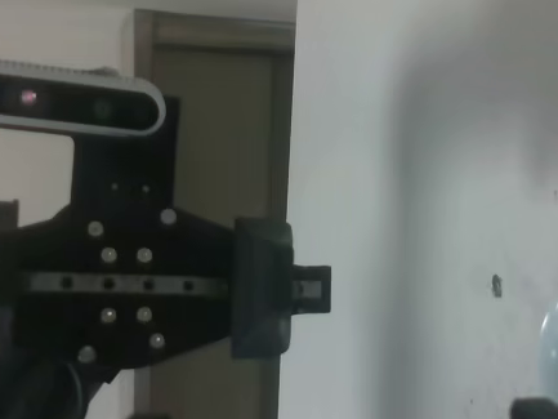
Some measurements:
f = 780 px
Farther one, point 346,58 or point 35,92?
point 346,58

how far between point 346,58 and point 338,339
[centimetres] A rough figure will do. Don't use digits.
twenty centimetres

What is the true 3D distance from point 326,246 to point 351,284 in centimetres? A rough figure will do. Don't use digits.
six centimetres

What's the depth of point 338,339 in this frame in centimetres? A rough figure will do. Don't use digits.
fifty-eight centimetres

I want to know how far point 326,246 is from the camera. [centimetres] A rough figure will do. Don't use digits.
sixty-one centimetres

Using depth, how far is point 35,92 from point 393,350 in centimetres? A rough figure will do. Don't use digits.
twenty-nine centimetres

